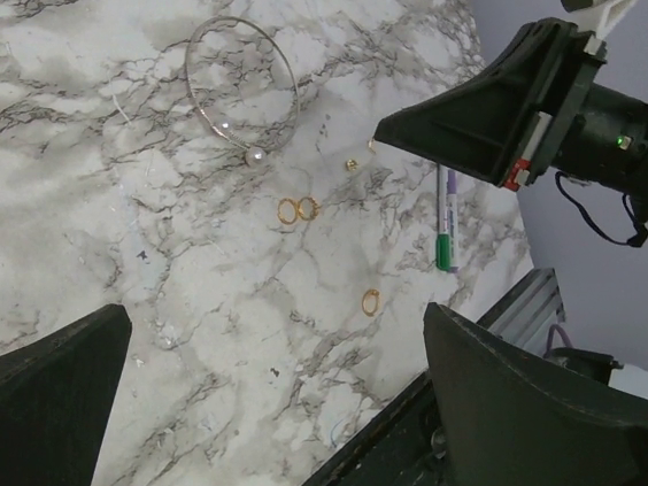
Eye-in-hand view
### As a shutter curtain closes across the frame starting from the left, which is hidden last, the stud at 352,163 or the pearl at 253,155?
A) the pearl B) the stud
B

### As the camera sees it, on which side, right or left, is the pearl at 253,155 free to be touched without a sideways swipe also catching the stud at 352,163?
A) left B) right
A

